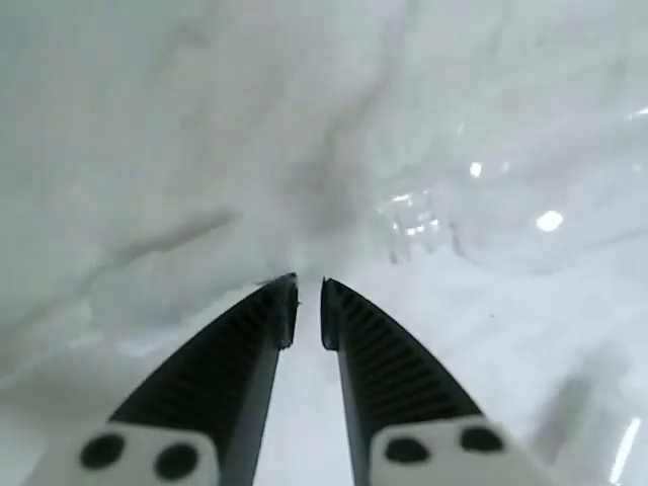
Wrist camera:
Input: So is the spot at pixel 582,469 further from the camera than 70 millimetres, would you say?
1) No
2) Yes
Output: 2) Yes
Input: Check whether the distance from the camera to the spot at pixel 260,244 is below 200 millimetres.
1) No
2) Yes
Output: 2) Yes
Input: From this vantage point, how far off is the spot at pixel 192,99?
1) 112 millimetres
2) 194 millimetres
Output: 1) 112 millimetres
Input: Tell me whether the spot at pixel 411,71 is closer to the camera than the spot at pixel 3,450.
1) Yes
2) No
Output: 1) Yes
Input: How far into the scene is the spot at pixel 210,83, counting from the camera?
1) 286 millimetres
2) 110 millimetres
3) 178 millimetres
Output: 2) 110 millimetres
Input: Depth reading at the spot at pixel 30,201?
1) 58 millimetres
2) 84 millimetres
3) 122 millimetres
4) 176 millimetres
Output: 3) 122 millimetres
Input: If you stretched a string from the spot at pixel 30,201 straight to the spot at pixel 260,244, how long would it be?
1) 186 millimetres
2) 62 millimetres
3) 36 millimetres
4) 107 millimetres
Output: 2) 62 millimetres
